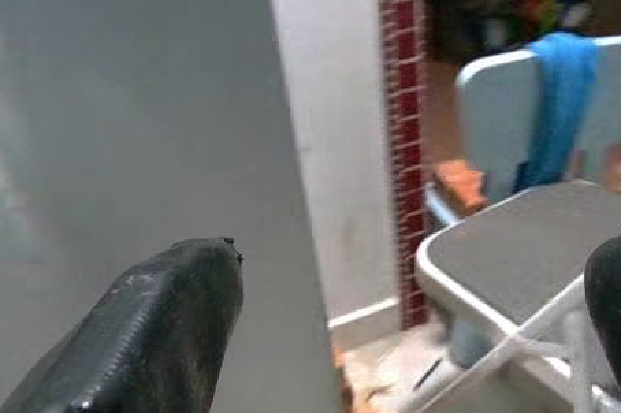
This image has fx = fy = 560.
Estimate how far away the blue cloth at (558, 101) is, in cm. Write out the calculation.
Physical span ~ 24.7 cm
Opposite edges: (551, 183), (564, 33)
Span in the image = sqrt((564 - 551)**2 + (183 - 33)**2) = 151 px
Distance from the camera = focal length * physical span / span in the image = 560 * 24.7 / 151 = 91.6 cm
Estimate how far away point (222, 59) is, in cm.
42.6
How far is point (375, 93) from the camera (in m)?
0.983
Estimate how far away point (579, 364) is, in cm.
58.7
